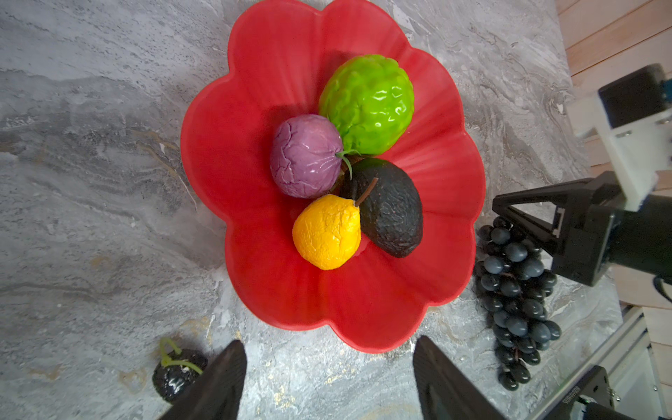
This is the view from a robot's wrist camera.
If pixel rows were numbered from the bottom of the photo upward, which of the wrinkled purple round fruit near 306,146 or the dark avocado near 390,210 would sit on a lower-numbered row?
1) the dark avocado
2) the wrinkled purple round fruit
1
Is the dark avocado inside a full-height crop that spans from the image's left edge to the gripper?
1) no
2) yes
1
